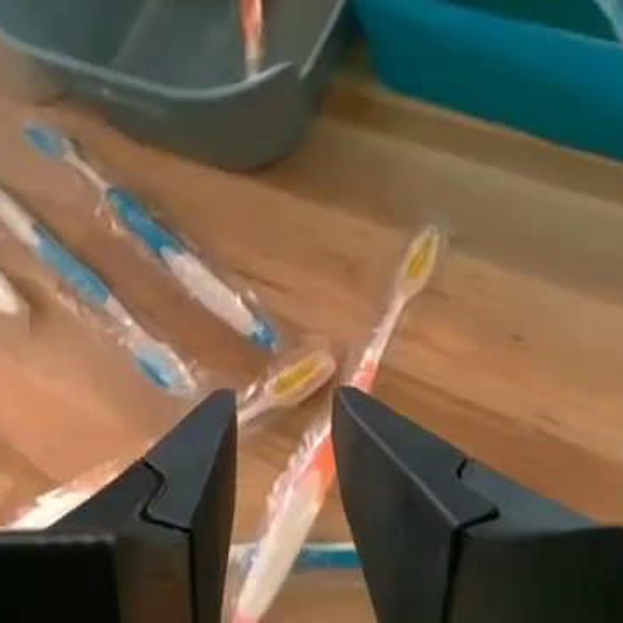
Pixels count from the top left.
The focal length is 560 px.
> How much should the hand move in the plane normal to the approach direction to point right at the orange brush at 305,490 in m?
right by 0.015 m, then down by 0.085 m
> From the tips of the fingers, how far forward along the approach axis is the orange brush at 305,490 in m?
~0.083 m
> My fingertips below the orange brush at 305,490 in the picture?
no
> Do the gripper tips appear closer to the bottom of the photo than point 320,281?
yes
